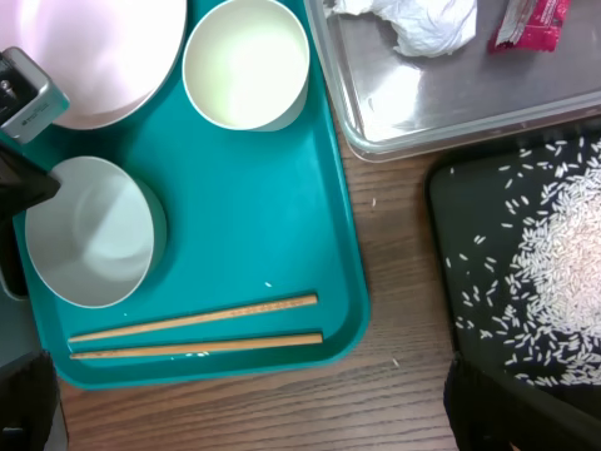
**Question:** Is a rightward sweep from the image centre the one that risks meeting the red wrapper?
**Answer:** Yes

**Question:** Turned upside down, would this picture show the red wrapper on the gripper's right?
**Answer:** No

